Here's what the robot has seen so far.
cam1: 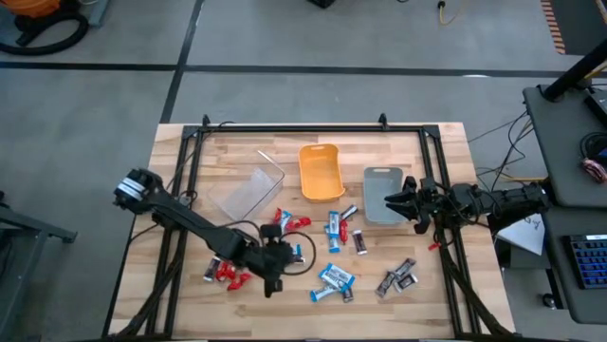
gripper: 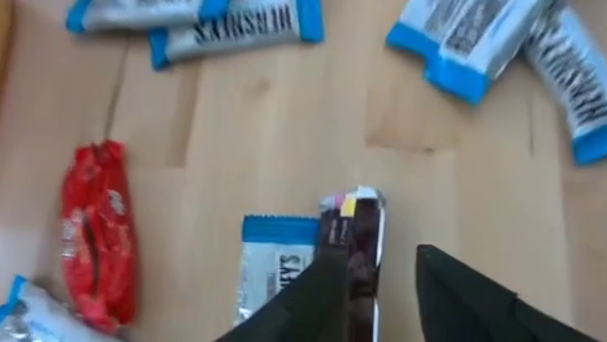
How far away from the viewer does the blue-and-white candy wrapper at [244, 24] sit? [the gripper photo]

I'd say 223 mm.

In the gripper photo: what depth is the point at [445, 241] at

That's 178 mm.

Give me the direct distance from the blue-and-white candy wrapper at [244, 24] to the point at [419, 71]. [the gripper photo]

~93 mm

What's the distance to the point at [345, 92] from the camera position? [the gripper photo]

The depth is 210 mm.

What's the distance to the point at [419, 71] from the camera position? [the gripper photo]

I'd estimate 206 mm.

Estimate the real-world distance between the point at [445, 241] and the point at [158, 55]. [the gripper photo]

Just about 173 mm.

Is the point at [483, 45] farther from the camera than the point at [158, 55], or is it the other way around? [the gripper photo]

That would be the point at [158, 55].

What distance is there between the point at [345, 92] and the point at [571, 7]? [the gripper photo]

About 123 mm.

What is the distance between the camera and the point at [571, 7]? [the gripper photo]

That's 203 mm.

